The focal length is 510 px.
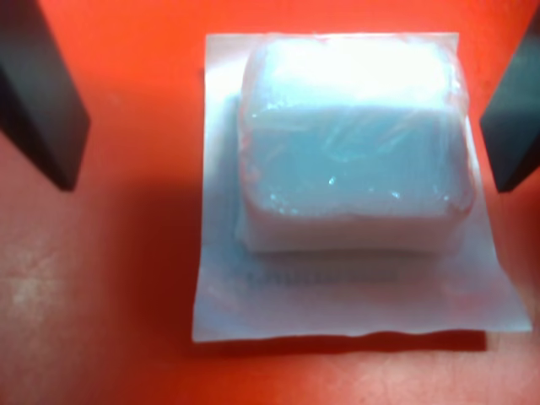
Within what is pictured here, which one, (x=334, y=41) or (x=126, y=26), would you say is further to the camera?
(x=126, y=26)

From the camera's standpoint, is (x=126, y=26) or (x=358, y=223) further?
(x=126, y=26)

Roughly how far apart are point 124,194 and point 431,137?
0.254 ft

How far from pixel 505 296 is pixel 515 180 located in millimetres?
30

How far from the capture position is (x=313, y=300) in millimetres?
121

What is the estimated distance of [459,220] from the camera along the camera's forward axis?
0.366 feet

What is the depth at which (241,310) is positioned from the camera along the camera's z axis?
0.121 metres

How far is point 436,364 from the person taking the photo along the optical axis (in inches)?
4.66

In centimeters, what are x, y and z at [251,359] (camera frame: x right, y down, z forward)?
(-0.4, 3.7, 11.9)

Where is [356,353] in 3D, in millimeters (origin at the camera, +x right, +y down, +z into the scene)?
(20, 36, 119)

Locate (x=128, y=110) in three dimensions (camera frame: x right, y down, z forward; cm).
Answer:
(-4.0, -2.4, 14.5)

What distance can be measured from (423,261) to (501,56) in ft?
0.230

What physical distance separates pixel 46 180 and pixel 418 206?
0.094 meters

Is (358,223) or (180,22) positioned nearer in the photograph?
(358,223)

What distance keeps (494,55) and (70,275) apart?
0.133 m

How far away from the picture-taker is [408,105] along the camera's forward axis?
0.112 metres

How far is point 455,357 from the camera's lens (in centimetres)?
11.9

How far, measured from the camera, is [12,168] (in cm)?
13.8

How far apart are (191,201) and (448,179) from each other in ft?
0.209

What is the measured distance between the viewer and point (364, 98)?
113 mm

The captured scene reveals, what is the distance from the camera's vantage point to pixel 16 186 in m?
0.136
